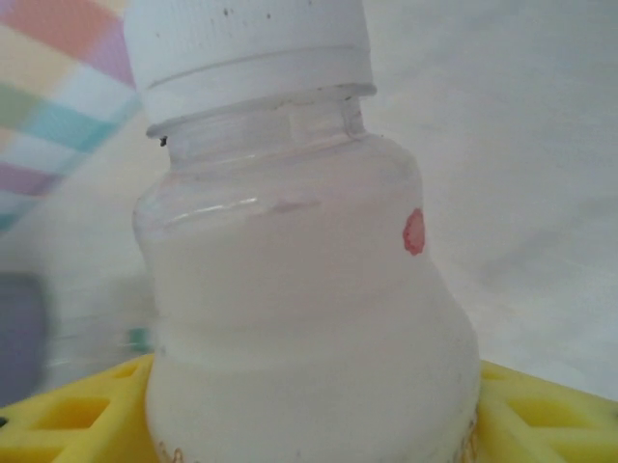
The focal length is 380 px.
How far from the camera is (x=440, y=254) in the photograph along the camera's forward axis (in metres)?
0.291

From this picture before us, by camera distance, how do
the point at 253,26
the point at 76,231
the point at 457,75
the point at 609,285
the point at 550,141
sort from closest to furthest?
the point at 253,26, the point at 609,285, the point at 550,141, the point at 457,75, the point at 76,231

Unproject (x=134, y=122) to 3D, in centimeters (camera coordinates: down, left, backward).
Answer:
(-15.6, 24.1, -53.6)

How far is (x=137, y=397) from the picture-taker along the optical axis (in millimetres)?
70

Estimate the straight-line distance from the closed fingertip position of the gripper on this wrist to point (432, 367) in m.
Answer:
0.041

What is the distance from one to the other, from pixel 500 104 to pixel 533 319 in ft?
0.512

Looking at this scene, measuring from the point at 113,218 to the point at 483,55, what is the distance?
49.3 centimetres

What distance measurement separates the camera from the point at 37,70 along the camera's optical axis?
473 millimetres

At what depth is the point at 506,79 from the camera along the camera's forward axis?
279 mm

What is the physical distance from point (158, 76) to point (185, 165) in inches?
0.60

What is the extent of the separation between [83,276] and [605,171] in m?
0.625

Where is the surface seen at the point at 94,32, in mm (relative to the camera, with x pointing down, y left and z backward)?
(-239, 250, -447)

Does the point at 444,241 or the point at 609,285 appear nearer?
the point at 609,285

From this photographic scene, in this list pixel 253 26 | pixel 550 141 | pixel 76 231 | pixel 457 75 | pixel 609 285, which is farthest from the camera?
pixel 76 231

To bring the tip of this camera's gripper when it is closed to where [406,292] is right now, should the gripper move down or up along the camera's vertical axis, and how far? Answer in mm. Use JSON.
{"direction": "up", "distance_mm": 25}

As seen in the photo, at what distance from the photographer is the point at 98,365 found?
516 mm

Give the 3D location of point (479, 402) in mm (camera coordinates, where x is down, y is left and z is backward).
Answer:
(30, -31, -67)

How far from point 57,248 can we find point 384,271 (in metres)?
0.696

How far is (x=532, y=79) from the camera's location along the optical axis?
0.270 meters

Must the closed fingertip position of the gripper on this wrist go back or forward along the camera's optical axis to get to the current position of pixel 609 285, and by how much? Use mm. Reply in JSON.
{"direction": "forward", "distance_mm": 141}

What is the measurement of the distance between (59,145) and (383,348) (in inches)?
27.68

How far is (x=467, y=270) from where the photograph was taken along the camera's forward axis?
27.8cm

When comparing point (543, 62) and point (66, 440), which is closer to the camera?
point (66, 440)

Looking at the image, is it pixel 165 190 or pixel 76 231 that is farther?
pixel 76 231

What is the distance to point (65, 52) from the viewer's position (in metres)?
0.461

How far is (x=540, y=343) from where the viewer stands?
9.81 inches

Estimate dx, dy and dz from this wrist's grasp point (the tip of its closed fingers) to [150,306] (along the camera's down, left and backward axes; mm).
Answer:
(56, 194, -378)
